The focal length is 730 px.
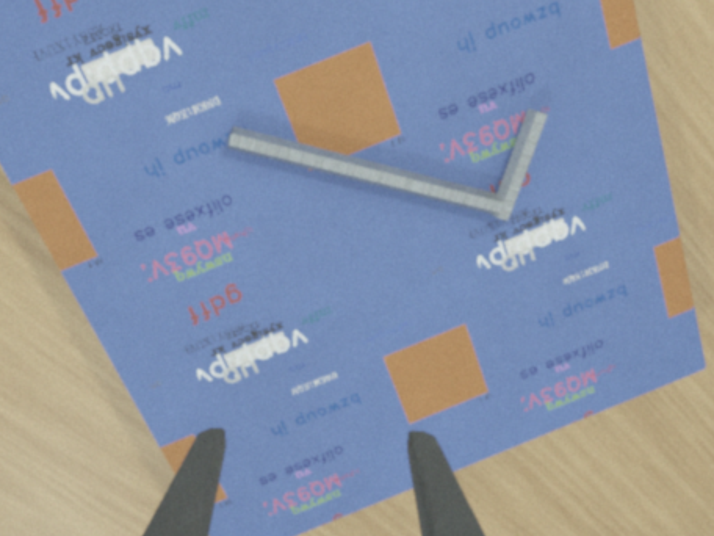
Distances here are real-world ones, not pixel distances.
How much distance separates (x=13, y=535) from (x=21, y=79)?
15.2 cm

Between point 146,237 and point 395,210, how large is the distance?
0.222ft

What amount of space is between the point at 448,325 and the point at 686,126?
0.10m

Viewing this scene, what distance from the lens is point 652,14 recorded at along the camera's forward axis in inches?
8.31

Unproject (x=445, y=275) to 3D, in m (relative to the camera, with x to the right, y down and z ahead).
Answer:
(0.025, 0.002, 0.210)

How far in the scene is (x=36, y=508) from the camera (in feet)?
0.77

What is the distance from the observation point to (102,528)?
0.24m

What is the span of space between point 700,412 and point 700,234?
70mm

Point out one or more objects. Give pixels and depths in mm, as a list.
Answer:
- hex key (401,176): 191 mm
- book (338,52): 182 mm

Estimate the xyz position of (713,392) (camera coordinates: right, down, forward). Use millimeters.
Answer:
(127, 44, 267)

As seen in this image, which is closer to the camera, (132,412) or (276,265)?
(276,265)

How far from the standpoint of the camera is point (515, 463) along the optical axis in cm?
26.3

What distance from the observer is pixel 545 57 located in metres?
0.19

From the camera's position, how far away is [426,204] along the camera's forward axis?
0.660 feet

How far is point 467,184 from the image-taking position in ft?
0.66

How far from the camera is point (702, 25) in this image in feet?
0.70

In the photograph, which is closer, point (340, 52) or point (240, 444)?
point (340, 52)
